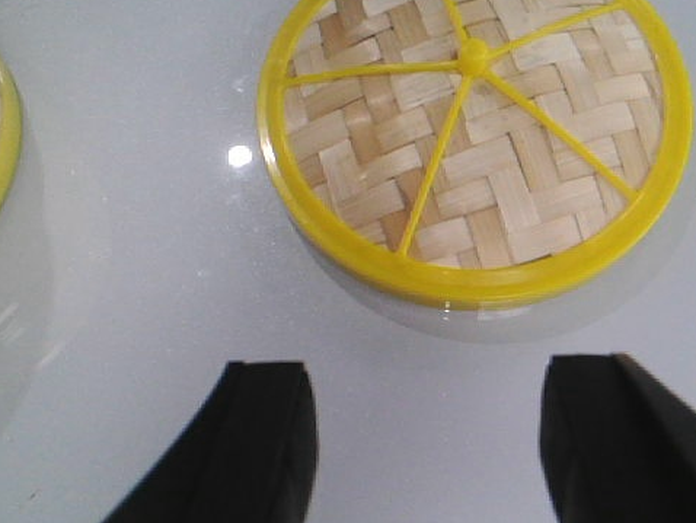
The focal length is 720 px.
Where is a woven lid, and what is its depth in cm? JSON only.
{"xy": [475, 96], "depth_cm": 34.3}
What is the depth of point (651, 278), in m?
0.343
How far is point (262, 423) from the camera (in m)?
0.095
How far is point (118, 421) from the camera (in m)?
0.321
